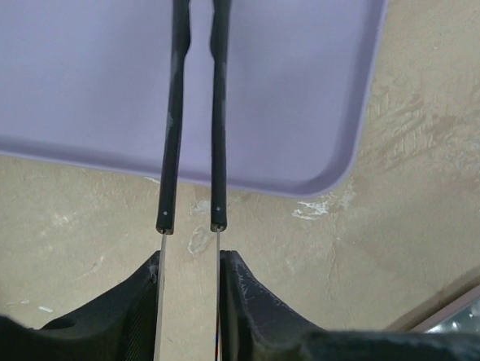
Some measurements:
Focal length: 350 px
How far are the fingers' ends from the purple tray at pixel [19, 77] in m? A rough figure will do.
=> 0.16
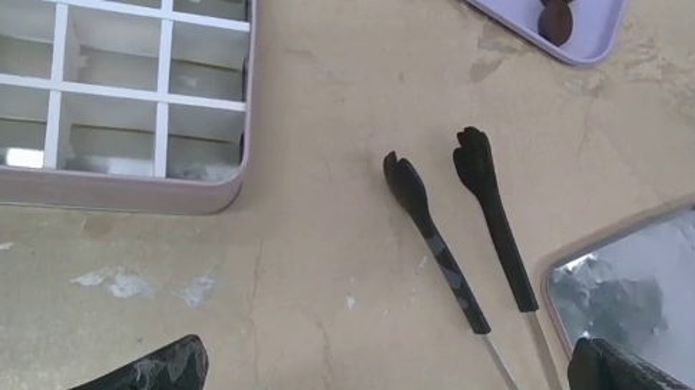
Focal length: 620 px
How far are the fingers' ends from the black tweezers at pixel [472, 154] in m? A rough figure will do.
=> 0.27
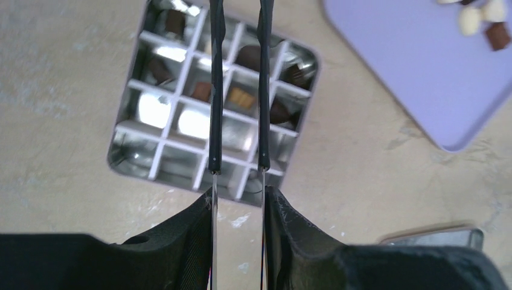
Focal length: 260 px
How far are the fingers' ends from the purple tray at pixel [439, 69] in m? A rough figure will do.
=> 0.36
